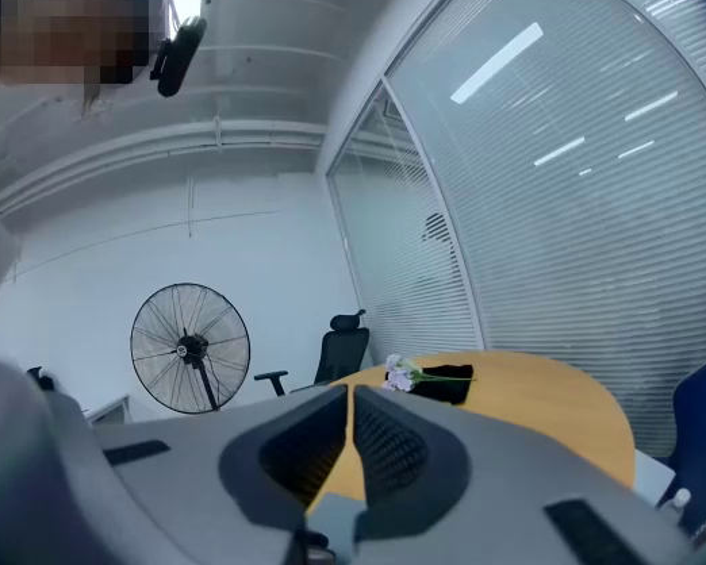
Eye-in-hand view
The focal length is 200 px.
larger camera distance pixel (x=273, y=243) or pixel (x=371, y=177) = Pixel (x=273, y=243).
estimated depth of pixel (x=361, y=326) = 6.0 ft.
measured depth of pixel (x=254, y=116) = 5.8 ft.
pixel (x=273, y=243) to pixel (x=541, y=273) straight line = 6.3 ft.
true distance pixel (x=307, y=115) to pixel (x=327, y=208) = 4.2 ft.
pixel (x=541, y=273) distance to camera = 1.8 ft.
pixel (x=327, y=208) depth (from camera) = 6.7 ft.
